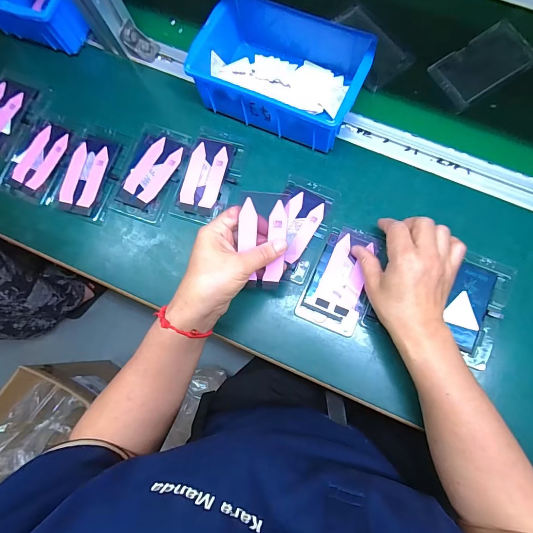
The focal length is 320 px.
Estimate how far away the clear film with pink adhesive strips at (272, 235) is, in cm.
33.3
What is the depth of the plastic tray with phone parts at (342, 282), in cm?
38.8
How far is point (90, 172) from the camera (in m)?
0.42
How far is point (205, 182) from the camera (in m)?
0.42
